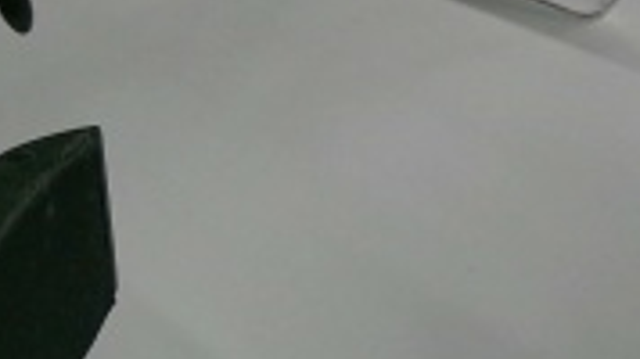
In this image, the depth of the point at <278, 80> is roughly 28 centimetres.
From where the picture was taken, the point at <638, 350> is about 20 centimetres away.
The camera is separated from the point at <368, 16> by 29 centimetres.
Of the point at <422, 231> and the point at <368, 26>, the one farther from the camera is the point at <368, 26>.
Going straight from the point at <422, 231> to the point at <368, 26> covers 10 centimetres.
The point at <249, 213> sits 24 centimetres from the camera.
